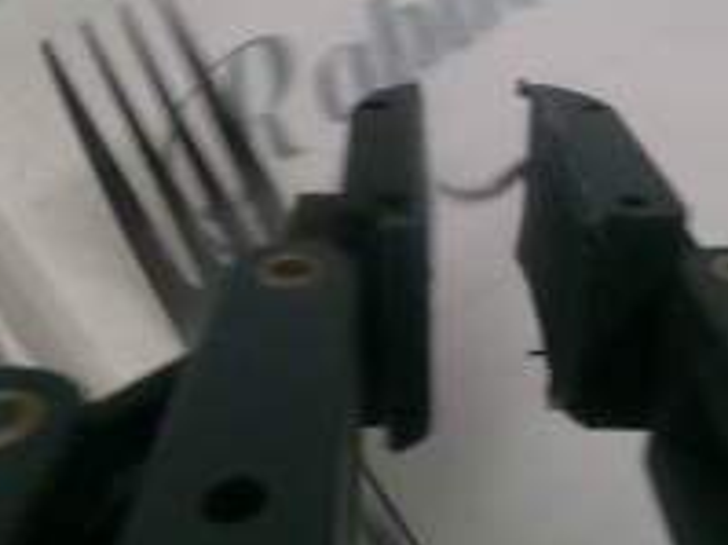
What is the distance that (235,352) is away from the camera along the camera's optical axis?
0.227ft

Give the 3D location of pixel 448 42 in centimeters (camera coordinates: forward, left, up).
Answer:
(13.7, -1.5, 4.1)

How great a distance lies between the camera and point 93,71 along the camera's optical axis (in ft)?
0.41

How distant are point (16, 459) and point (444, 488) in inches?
3.13

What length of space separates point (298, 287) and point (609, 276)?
0.108 feet

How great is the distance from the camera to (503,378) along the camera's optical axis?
131 millimetres

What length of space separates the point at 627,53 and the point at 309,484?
4.56 inches

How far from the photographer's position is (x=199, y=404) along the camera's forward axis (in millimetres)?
64

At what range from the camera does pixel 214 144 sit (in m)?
0.13

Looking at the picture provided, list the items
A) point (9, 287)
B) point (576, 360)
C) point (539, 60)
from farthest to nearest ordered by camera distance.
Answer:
point (539, 60) > point (9, 287) > point (576, 360)

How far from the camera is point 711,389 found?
7.1 centimetres

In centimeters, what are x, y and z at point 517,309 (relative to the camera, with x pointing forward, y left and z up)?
(13.3, -2.6, -0.6)

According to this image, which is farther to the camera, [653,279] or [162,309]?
[162,309]

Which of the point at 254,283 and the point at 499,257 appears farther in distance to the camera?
the point at 499,257

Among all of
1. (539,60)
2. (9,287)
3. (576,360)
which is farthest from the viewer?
(539,60)

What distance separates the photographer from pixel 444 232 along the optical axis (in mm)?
133

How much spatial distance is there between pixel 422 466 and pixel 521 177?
5.1 centimetres

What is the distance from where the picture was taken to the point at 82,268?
0.401 feet

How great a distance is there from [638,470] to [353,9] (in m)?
0.09

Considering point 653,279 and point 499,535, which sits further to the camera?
point 499,535

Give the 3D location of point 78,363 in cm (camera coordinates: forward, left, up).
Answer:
(11.8, 4.1, -1.3)

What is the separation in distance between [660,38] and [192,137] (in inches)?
3.46

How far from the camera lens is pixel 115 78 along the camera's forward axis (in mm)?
126
